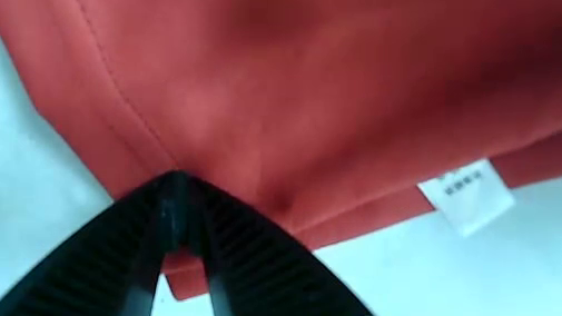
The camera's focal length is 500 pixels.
I'd like to know the width of the white tag @ (469, 195).
[a] 0.6 in
[b] 1.1 in
[c] 1.9 in
Answer:
a
Could you estimate how far the white tag @ (469, 195) is from the camera?
[a] 2.3 in
[b] 4.9 in
Answer:
b
